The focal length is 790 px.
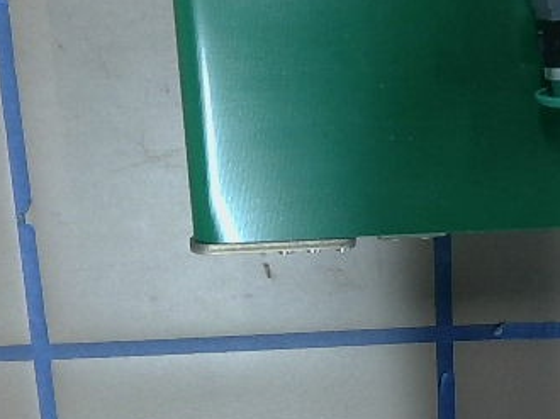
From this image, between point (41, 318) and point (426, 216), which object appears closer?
point (426, 216)

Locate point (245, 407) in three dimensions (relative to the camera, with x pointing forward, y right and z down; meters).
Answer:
(0.487, -0.020, 0.119)

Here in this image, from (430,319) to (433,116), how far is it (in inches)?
5.87

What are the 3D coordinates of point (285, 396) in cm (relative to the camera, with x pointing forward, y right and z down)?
(48.3, 0.4, 11.2)

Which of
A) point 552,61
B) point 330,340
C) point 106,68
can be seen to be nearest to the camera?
point 552,61

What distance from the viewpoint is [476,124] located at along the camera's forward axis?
1.187 feet

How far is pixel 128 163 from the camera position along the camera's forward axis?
0.455m

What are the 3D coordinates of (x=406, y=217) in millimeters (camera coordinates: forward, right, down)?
(374, 60, 4)

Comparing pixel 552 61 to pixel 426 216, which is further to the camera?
pixel 426 216

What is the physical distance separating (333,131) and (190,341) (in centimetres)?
17.8

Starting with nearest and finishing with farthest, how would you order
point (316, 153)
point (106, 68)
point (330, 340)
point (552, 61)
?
point (552, 61), point (316, 153), point (106, 68), point (330, 340)

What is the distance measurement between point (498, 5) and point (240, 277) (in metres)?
0.215

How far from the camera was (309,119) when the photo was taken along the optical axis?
1.206 ft

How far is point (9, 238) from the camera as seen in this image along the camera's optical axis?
0.472 m

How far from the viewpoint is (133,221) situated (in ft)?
1.520

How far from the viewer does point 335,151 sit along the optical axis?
0.370m

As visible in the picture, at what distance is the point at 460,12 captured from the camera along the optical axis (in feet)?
1.150

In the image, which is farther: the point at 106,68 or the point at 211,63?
the point at 106,68

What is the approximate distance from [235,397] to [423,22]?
256 mm

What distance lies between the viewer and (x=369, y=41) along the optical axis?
357 mm

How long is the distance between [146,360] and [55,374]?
0.056 meters

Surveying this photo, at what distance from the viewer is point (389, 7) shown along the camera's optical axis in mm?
353
